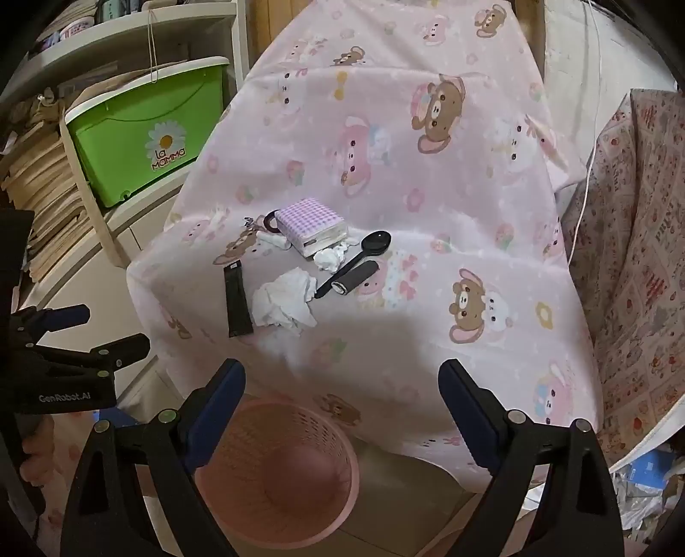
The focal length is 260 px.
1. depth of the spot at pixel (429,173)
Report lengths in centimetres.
25.0 cm
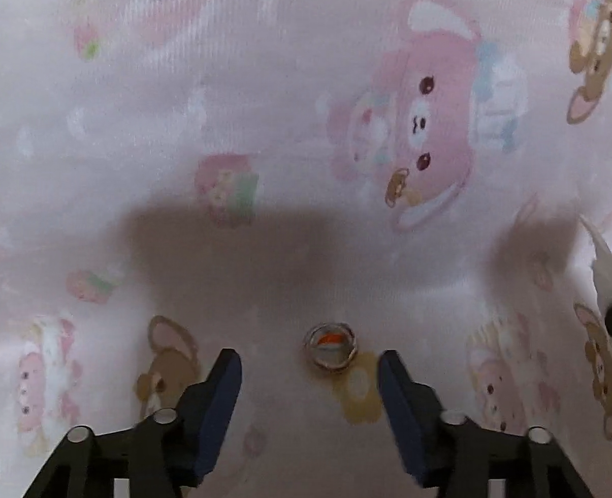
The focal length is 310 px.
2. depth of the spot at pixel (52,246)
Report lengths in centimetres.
9.5 cm
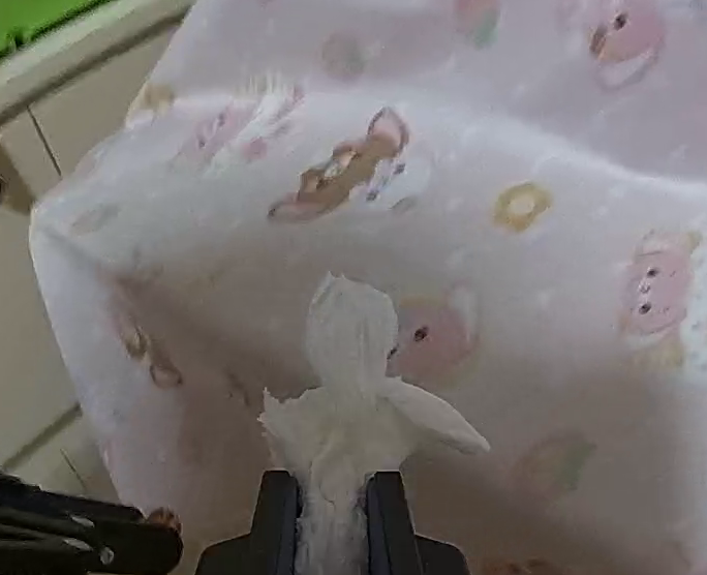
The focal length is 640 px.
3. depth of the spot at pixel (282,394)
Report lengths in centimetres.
25.5 cm
